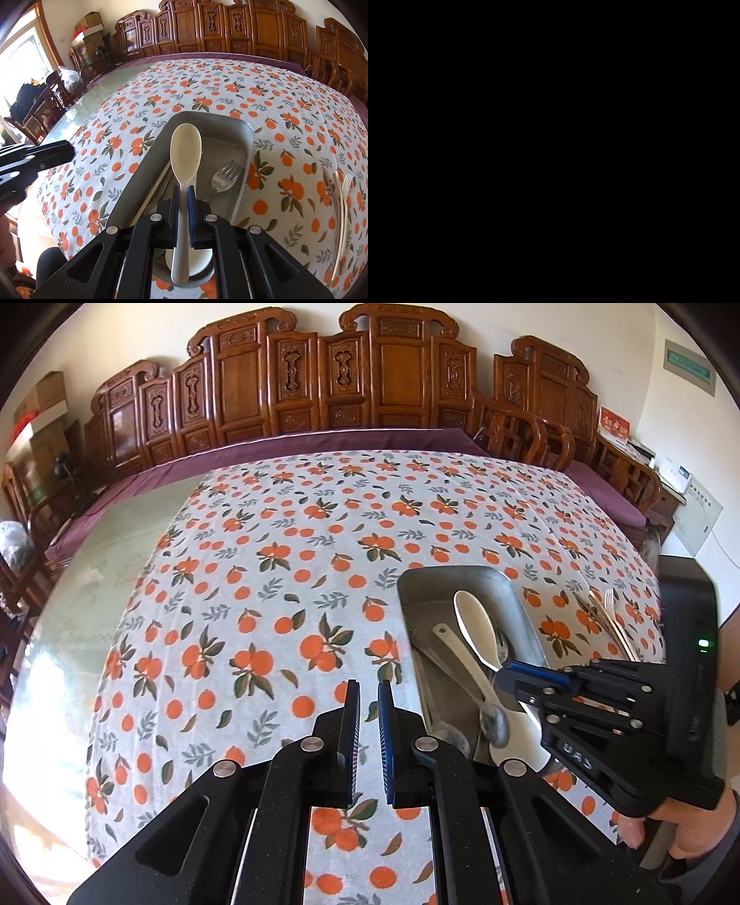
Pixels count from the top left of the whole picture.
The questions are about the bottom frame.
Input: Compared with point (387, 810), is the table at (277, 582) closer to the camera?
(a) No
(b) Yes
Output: a
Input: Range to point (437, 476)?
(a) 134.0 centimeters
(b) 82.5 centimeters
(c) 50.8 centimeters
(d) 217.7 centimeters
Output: c
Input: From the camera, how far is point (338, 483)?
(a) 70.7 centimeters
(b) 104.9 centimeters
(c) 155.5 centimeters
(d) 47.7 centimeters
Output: d
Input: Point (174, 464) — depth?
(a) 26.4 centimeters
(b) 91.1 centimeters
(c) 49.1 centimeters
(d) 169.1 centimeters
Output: b
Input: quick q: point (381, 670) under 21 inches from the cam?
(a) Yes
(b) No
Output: a
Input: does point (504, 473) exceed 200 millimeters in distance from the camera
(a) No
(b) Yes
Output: b
